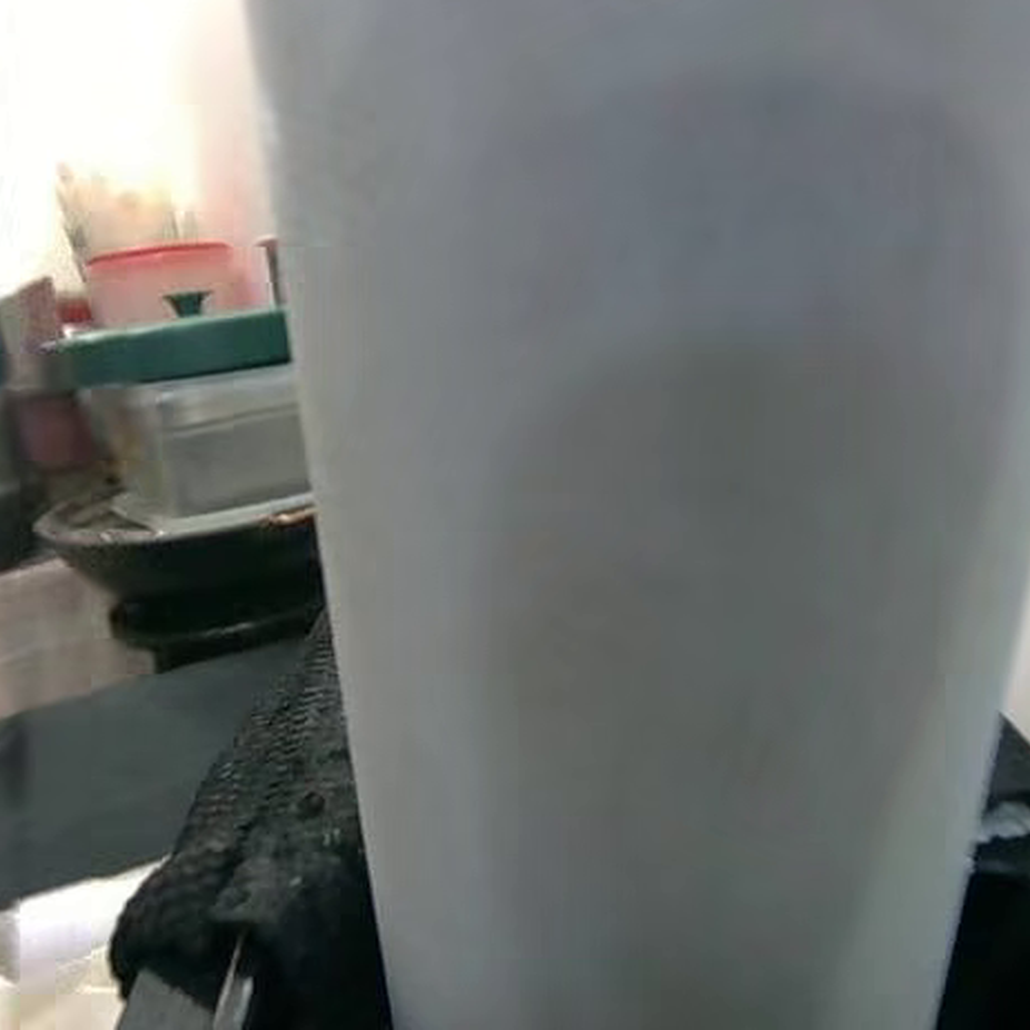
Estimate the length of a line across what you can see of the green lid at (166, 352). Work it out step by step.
Real size ≈ 5.2 cm
Edges: (162, 323), (170, 378)
Size in pixels = sqrt((170 - 162)^2 + (378 - 323)^2) = 56 px
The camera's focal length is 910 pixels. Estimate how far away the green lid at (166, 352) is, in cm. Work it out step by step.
Depth = focal length * real size / size in pixels = 910 * 5.2 / 56 = 84.5 cm
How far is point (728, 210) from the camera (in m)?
0.04
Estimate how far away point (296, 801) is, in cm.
6.2
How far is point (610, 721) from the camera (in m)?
0.06
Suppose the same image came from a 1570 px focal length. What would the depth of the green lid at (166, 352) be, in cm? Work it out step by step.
Depth = focal length * real size / size in pixels = 1570 * 5.2 / 56 = 145.8 cm
